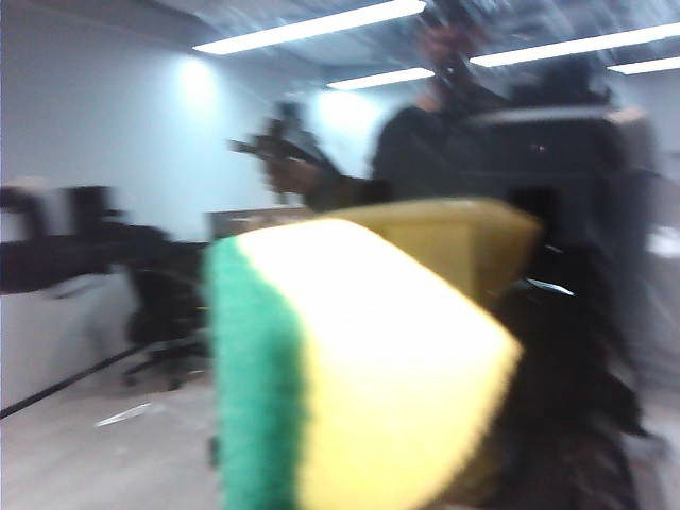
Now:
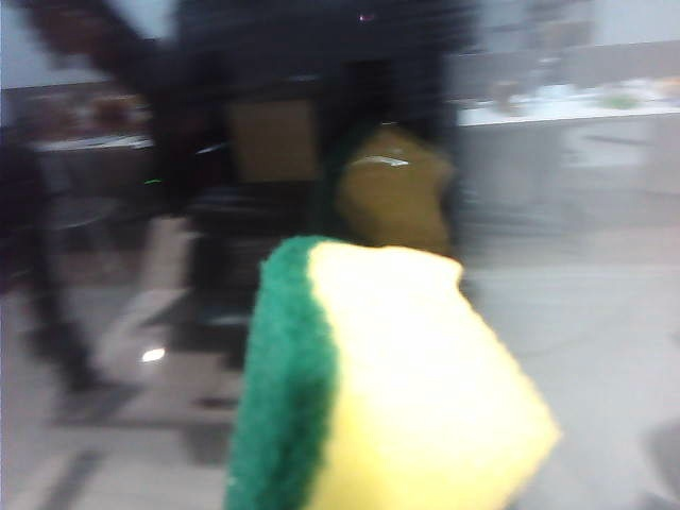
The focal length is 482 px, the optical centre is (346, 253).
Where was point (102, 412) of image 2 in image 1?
out of view
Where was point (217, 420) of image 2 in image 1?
out of view
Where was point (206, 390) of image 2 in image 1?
out of view
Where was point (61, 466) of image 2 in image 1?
out of view
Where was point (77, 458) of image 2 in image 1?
out of view
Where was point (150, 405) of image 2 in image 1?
out of view
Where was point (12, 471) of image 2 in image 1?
out of view
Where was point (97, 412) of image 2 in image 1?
out of view
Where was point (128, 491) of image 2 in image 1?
out of view
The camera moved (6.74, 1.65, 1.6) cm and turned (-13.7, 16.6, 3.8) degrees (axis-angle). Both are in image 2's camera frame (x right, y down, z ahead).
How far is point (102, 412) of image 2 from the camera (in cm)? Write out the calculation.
Same point in image 1: out of view, so can't triangulate
Depth ≈ 89.7 cm
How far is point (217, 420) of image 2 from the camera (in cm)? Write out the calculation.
Same point in image 1: out of view, so can't triangulate
Depth ≈ 85.5 cm
